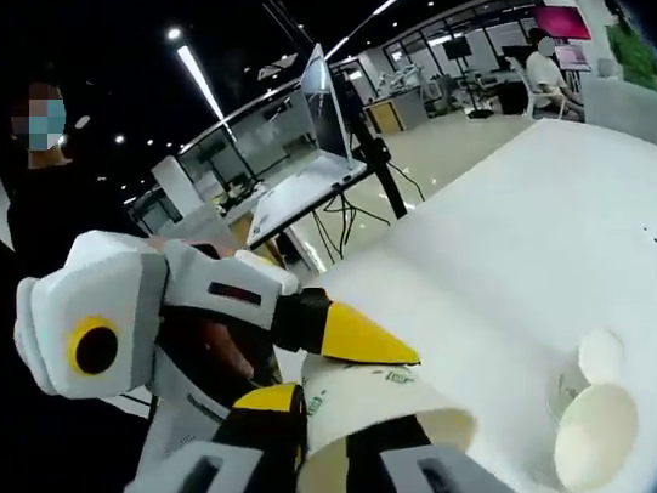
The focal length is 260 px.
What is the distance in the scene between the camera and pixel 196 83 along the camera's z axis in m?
3.197

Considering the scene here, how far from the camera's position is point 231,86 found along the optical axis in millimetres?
4042

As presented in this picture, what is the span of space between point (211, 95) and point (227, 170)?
73.63 inches

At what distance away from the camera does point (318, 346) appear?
0.357 ft

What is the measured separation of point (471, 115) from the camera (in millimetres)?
3189

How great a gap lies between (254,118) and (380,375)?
598.2cm

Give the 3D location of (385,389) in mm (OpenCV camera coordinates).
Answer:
(21, 52, 81)

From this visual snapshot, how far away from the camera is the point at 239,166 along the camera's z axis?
17.622ft

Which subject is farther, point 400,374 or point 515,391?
point 515,391

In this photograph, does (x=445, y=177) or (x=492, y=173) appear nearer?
(x=492, y=173)

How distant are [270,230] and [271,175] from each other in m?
5.161

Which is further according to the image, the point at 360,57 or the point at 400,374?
the point at 360,57

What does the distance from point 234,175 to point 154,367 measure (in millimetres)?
5910

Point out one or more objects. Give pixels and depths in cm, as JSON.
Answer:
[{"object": "tabletop", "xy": [514, 253], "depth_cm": 32.0}, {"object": "cup", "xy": [373, 417], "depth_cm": 6.6}]

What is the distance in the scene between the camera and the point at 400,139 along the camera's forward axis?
3863 mm

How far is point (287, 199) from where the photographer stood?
0.570m

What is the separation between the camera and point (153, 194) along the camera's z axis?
459.0 centimetres

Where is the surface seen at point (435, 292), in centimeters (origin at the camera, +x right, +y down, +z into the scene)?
(15.8, 6.5, 34.9)
